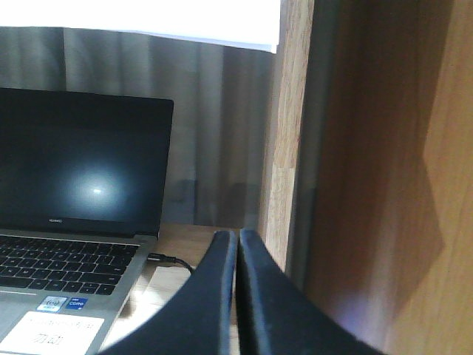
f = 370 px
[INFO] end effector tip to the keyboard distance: 16.8 in
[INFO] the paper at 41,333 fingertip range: 12.4 in
